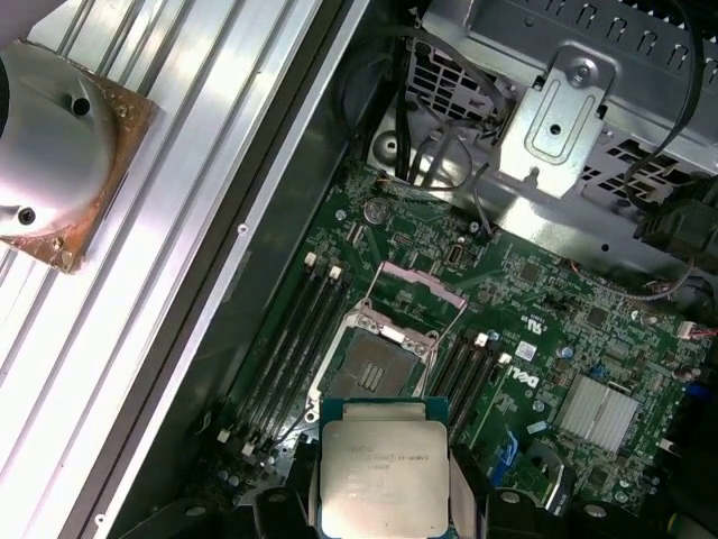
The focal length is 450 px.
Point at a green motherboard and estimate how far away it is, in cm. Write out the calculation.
Position in the image: (507, 334)
Opposite edges: (268, 312), (650, 490)
Size in pixels = √((650 − 268)² + (490 − 312)²) = 421 px
Physical size ≈ 31.0 cm
Distance = focal length × physical size / size in pixels = 450 × 31.0 / 421 = 33.1 cm
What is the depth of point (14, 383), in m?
0.363
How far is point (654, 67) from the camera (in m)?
0.251
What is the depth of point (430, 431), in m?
0.145
